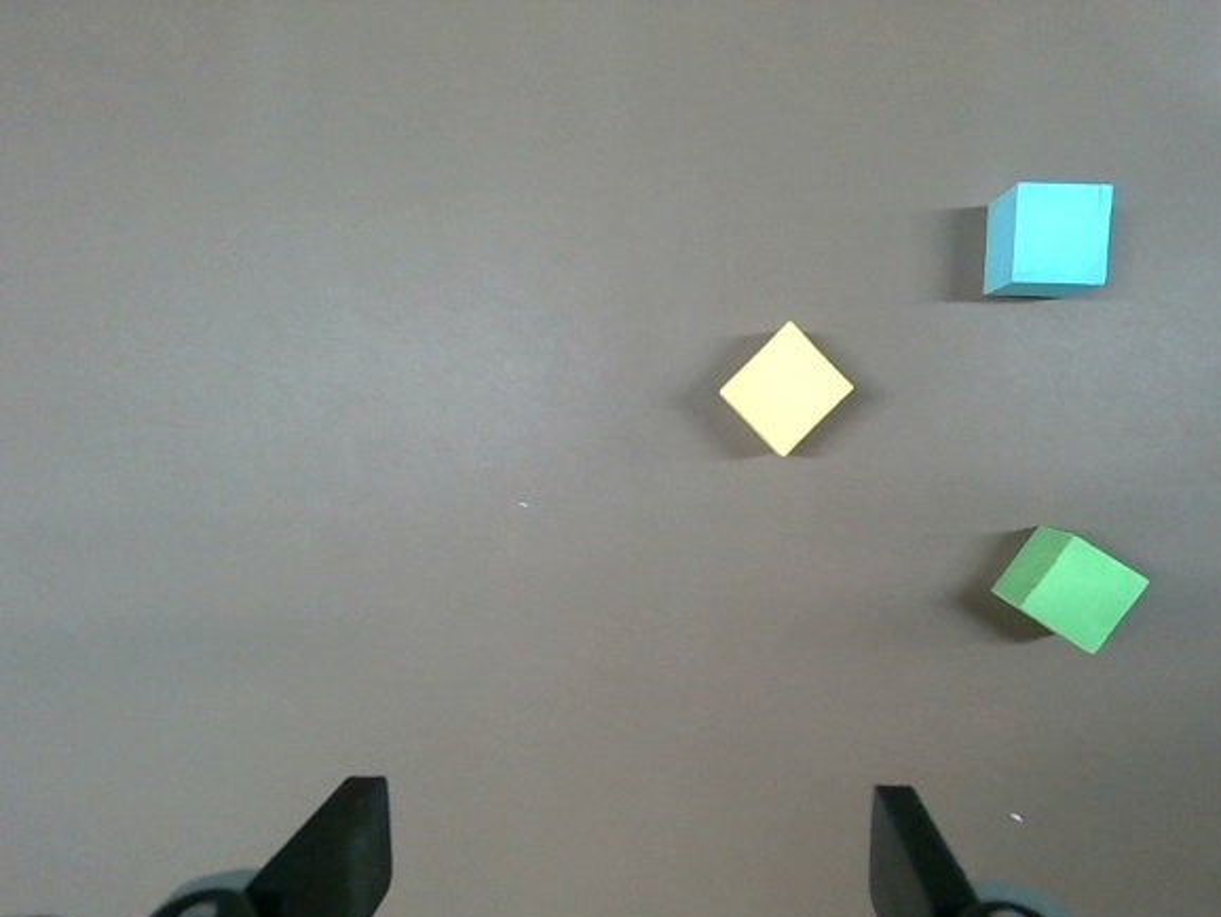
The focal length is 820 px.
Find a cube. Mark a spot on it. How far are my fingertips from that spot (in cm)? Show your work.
Where the fingertips would meet: pixel (631, 825), depth ≈ 16.4 cm
Cube: pixel (786, 389), depth ≈ 52.8 cm
Ahead = object depth - fingertip depth = 52.8 - 16.4 = 36.4 cm
Right of the fingertips ≈ 7.7 cm
Down from the fingertips ≈ -14.4 cm
Straight-line distance = √(ahead² + right² + down²) = √(36.4² + 7.7² + (-14.4)²) = 39.9 cm
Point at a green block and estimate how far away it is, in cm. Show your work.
Pixel: (1063, 582)
Edge pixels: (1019, 554), (1120, 618)
Apparent size = √((1120 - 1019)² + (618 - 554)²) = 120 px
Real size ≈ 7.7 cm
Distance from the camera = focal length × real size / apparent size = 820 × 7.7 / 120 = 52.6 cm
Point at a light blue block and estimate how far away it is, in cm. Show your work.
Pixel: (1048, 231)
Edge pixels: (988, 236), (1108, 241)
Apparent size = √((1108 - 988)² + (241 - 236)²) = 120 px
Real size ≈ 7.5 cm
Distance from the camera = focal length × real size / apparent size = 820 × 7.5 / 120 = 51.2 cm
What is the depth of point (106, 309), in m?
0.607
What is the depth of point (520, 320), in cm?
59.4
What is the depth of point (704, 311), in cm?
58.7
